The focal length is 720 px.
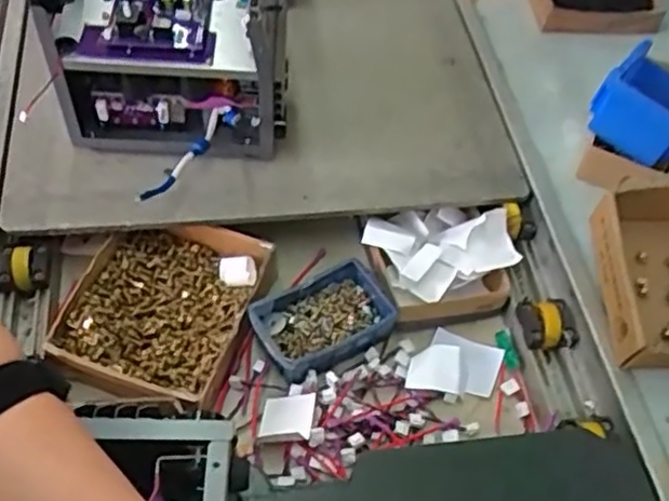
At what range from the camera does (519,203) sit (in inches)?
34.19

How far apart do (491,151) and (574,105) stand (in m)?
0.24

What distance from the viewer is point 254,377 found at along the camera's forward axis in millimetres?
769

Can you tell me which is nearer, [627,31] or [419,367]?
[419,367]

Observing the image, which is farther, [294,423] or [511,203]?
[511,203]

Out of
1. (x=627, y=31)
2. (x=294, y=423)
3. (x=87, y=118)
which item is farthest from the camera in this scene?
(x=627, y=31)

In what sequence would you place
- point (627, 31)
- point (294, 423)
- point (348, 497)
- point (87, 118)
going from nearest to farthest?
point (348, 497) < point (294, 423) < point (87, 118) < point (627, 31)

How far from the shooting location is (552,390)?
2.501 ft

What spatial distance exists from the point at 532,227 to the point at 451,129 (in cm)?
16.9

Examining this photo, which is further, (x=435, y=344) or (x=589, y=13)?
(x=589, y=13)

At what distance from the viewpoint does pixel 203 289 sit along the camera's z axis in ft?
2.72

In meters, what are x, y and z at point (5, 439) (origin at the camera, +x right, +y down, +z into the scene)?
(-0.153, 0.089, 0.325)

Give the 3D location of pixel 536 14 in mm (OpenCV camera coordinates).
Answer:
(298, -344, 1103)

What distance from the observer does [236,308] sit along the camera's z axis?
80.0 centimetres

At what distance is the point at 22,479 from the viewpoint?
0.32 meters

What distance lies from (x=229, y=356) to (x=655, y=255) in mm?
468

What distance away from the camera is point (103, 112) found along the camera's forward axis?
83.2 cm

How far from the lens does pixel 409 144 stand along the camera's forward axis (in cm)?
93.6

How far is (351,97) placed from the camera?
1.00 m

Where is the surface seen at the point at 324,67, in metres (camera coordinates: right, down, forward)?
(-0.014, -0.251, 1.027)

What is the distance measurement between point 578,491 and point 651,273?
26.5cm

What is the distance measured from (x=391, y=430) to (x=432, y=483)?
10.4cm

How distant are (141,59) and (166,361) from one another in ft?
1.03
